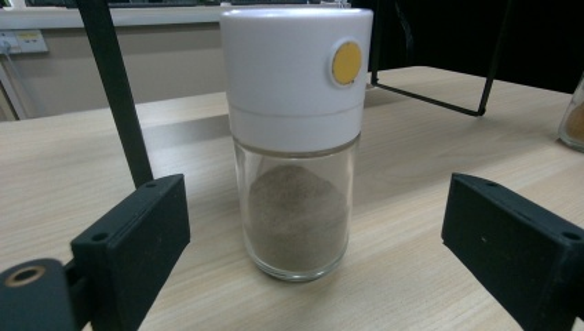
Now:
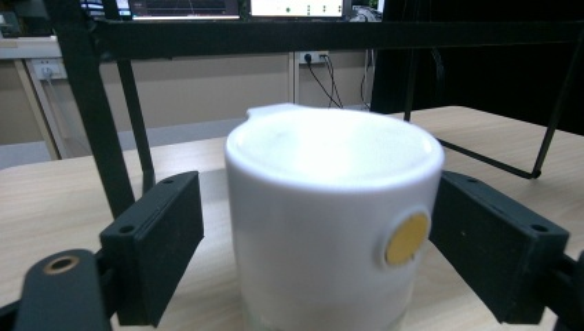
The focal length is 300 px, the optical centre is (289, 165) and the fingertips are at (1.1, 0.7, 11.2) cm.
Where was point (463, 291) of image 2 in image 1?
[414, 188]
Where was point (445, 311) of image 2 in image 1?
[399, 200]
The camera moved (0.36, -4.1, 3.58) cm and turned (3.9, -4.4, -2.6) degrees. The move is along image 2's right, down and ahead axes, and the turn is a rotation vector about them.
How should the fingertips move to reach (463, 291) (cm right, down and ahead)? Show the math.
In image 1: (414, 188)
Lens distortion: small
With the camera's turn undone = (414, 188) rotated by (-3.9, 4.4, 2.6) degrees = (441, 216)
Shift in y = 216 - 291 = -75 px
Pixels from centre = 216 - 165 = 51 px
Depth = (focal length * move down - pixels from centre * move ahead) / shift = (300 * (-4.1) - 51 * 3.58) / (-75) = (-1230 - 182.58) / (-75) = -1412.58 / (-75) = 18.8 cm
Right of the camera = (x - centre x) * depth / focal length = (463 - 289) * 18.8 / 300 = 10.9 cm
Down from the camera = (y - centre y) * depth / focal length = (291 - 165) * 18.8 / 300 = 7.9 cm
Offset = (right, down, depth) - fingertips = (10.9, 7.9, 18.8) - (1.1, 0.7, 11.2) = (9.8, 7.2, 7.6) cm
Would the fingertips close on that exact spot? no
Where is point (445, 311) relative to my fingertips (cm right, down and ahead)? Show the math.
In image 1: (399, 200)
Lens distortion: small
With the camera's turn undone = (399, 200) rotated by (-3.9, 4.4, 2.6) degrees = (425, 228)
Shift in y = 228 - 311 = -83 px
Pixels from centre = 228 - 165 = 63 px
Depth = (focal length * move down - pixels from centre * move ahead) / shift = (300 * (-4.1) - 63 * 3.58) / (-83) = (-1230 - 225.54) / (-83) = -1455.54 / (-83) = 17.5 cm
Right of the camera ≈ 9.2 cm
Down from the camera ≈ 8.7 cm
Offset = (right, down, depth) - fingertips = (9.2, 8.7, 17.5) - (1.1, 0.7, 11.2) = (8.1, 8.0, 6.3) cm
Would the fingertips close on that exact spot? no
